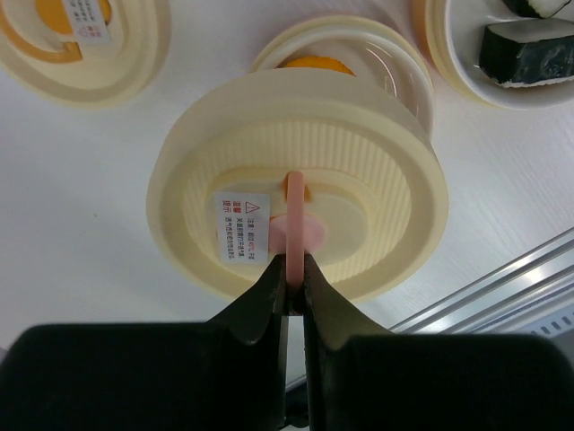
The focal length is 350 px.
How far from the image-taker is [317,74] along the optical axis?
0.378 feet

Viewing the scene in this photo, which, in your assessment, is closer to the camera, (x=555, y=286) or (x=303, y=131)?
(x=303, y=131)

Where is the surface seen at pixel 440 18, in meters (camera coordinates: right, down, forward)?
(0.071, -0.094, 0.165)

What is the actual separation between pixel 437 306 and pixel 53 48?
1.256 feet

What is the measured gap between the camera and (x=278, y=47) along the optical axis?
17.9 centimetres

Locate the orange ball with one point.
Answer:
(309,63)

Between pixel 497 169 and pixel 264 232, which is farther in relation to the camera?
pixel 497 169

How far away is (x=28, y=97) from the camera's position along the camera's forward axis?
24.3 cm

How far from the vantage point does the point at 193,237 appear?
151mm

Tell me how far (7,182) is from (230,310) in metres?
0.299

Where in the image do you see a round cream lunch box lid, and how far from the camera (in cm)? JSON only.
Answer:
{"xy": [296, 189], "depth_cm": 12.6}

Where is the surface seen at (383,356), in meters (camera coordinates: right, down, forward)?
(0.008, 0.013, 0.032)

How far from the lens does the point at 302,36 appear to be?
17.1 cm

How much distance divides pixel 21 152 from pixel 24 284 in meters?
0.161

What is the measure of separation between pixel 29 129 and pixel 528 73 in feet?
1.066

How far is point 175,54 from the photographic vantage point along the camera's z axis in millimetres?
224

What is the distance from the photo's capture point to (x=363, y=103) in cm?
11.0

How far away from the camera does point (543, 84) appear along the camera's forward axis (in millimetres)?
179

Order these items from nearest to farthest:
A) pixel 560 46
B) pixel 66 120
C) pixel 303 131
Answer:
pixel 303 131, pixel 560 46, pixel 66 120
